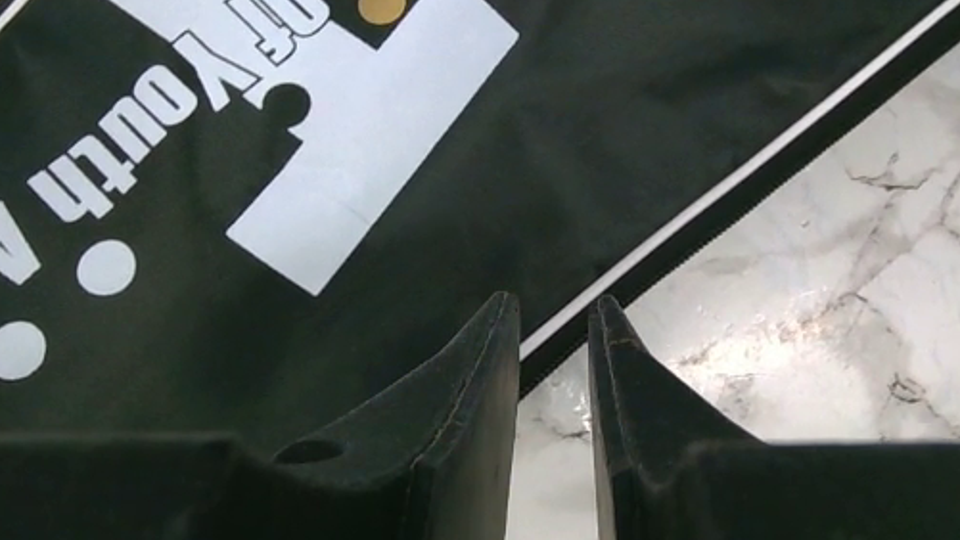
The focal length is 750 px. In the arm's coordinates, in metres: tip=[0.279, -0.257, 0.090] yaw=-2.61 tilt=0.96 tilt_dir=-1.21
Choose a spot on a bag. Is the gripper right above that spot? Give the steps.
Bag: at (416, 31)
Where the gripper would land: (521, 302)
Gap right in the image ≈ -0.027 m
Gap up in the image ≈ 0.068 m
Image right, in the arm's axes = (cos(yaw), sin(yaw)) = (cos(-2.61), sin(-2.61)) = (-0.862, -0.507)
Image up, in the arm's axes = (-sin(yaw), cos(yaw)) = (0.507, -0.862)
Move = gap right × image right + gap up × image up = -0.027 × (-0.862, -0.507) + 0.068 × (0.507, -0.862) = (0.058, -0.045) m
Target = tip + move = (0.279, -0.257) + (0.058, -0.045) = (0.337, -0.302) m
Length of the move = √(0.058² + (-0.045)²) = 0.073 m
Lined up (within 0.02 m)? 0.073 ≥ 0.02, so no
